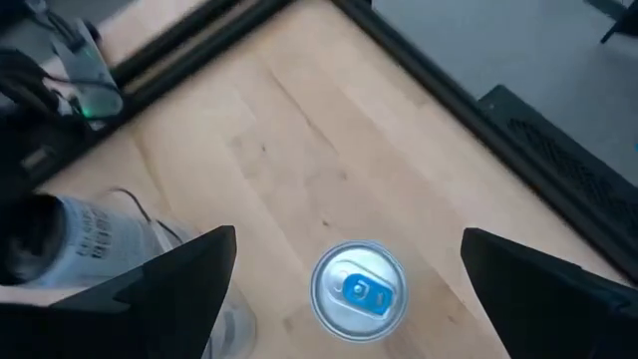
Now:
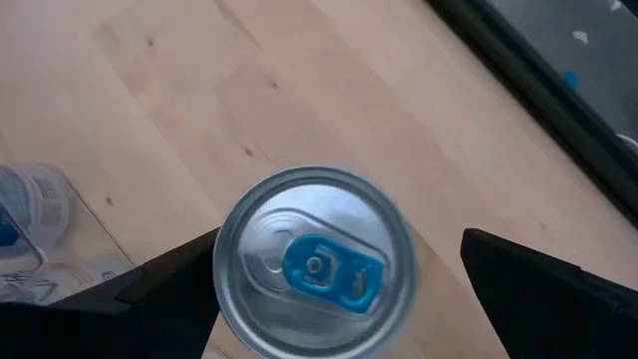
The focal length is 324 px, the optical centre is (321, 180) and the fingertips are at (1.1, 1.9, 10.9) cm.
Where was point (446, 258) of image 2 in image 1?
[470, 307]
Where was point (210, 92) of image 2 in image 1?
[301, 183]
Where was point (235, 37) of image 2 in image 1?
[319, 146]
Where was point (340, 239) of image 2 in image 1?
[370, 276]
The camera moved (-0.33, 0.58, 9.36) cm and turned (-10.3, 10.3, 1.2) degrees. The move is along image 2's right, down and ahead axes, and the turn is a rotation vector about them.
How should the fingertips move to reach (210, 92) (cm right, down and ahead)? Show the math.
Same point in image 1: (301, 183)
Lens distortion: small
Without the rotation = (301, 183) rotated by (10.3, -10.3, -1.2) degrees = (240, 124)
Parallax in y = 124 − 92 = 32 px
Pixels from centre = 124 − 180 = -56 px
Depth = (focal length × move down − pixels from centre × move ahead) ÷ parallax = (324 × 0.58 − (-56) × 9.36) ÷ 32 = (187.92 − (-524.16)) ÷ 32 = 712.08 ÷ 32 = 22.3 cm
Right of the camera = (x − centre x) × depth ÷ focal length = (210 − 321) × 22.3 ÷ 324 = -7.6 cm
Down from the camera = (y − centre y) × depth ÷ focal length = (92 − 180) × 22.3 ÷ 324 = -6.1 cm
Offset = (right, down, depth) − fingertips = (-7.6, -6.1, 22.3) − (1.1, 1.9, 10.9) = (-8.7, -8.0, 11.4) cm
Is that point where the fingertips would close? no
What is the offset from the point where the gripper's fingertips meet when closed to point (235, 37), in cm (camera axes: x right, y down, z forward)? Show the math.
Same point in image 1: (319, 146)
Lens distortion: small
Without the rotation = (319, 146) rotated by (10.3, -10.3, -1.2) degrees = (257, 85)
Parallax in y = 85 − 37 = 48 px
Pixels from centre = 85 − 180 = -95 px
Depth = (focal length × move down − pixels from centre × move ahead) ÷ parallax = (324 × 0.58 − (-95) × 9.36) ÷ 48 = (187.92 − (-889.2)) ÷ 48 = 1077.12 ÷ 48 = 22.4 cm
Right of the camera = (x − centre x) × depth ÷ focal length = (235 − 321) × 22.4 ÷ 324 = -5.9 cm
Down from the camera = (y − centre y) × depth ÷ focal length = (37 − 180) × 22.4 ÷ 324 = -9.9 cm
Offset = (right, down, depth) − fingertips = (-5.9, -9.9, 22.4) − (1.1, 1.9, 10.9) = (-7.0, -11.8, 11.5) cm
Is that point where the fingertips would close? no
